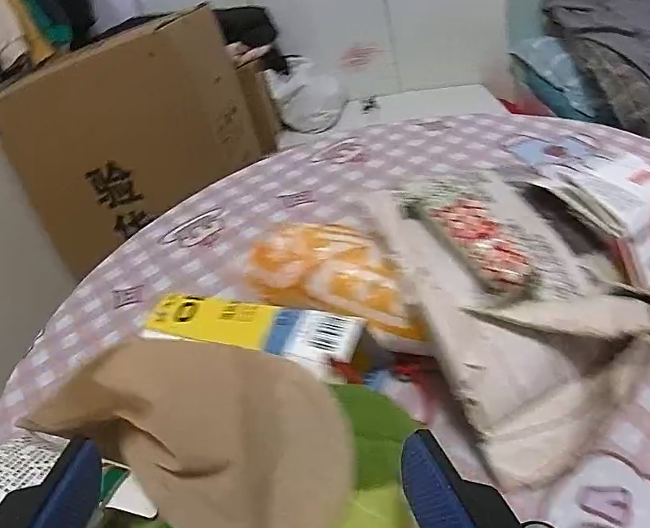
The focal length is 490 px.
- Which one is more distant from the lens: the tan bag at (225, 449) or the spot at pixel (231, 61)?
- the spot at pixel (231, 61)
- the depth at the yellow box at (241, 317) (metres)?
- 0.191m
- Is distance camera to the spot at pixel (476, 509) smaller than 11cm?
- yes
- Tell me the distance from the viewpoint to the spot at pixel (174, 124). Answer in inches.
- 33.5in
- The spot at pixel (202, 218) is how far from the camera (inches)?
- 14.9in
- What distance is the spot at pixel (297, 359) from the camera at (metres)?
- 0.170m
